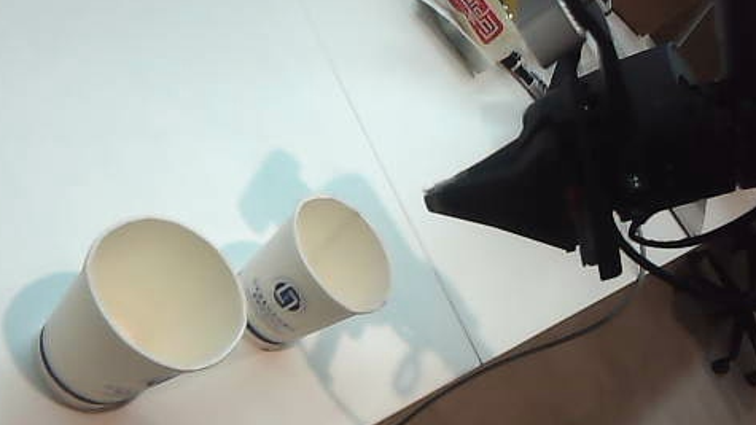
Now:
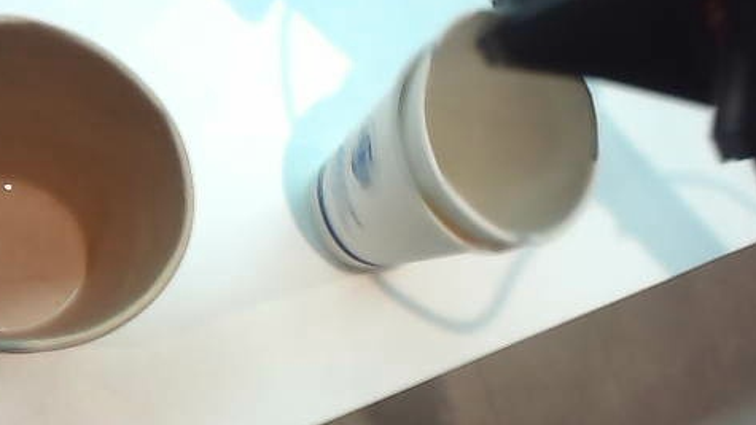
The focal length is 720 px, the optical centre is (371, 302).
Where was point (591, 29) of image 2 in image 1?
moved
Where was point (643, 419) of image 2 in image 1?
out of view
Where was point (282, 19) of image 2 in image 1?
[37, 242]
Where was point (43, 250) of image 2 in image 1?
out of view
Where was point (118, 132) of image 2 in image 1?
out of view
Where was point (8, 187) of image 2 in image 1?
out of view
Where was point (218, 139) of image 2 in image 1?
out of view
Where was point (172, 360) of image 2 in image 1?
out of view
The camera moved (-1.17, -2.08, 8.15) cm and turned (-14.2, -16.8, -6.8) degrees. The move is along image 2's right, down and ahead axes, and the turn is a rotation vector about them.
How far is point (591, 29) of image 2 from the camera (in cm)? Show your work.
Same point in image 1: it moved, so can't triangulate
Depth ≈ 20.5 cm
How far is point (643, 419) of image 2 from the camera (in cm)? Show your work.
Same point in image 1: out of view, so can't triangulate
Depth ≈ 147.6 cm
